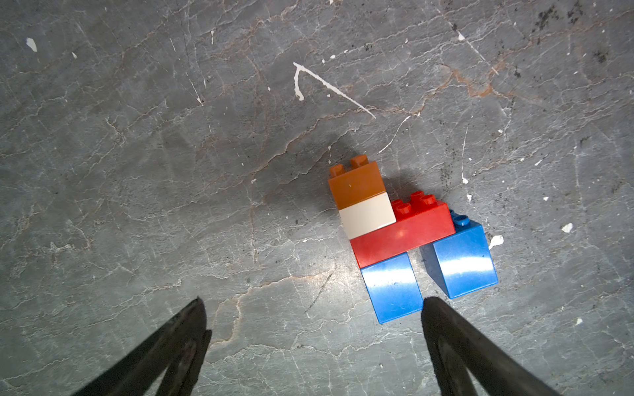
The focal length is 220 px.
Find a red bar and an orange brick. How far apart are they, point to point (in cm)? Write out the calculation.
Red bar: at (423, 224), depth ≈ 13.6 cm
Orange brick: at (357, 184), depth ≈ 13.5 cm
Gap in the image plane ≈ 4.7 cm
Depth gap = 13.6 - 13.5 = 0.1 cm
Straight-line distance = √(gap in the image plane² + depth gap²) = √(4.7² + 0.1²) = 4.7 cm
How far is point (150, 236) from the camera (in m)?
0.178
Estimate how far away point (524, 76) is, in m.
0.152
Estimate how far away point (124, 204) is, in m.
0.176
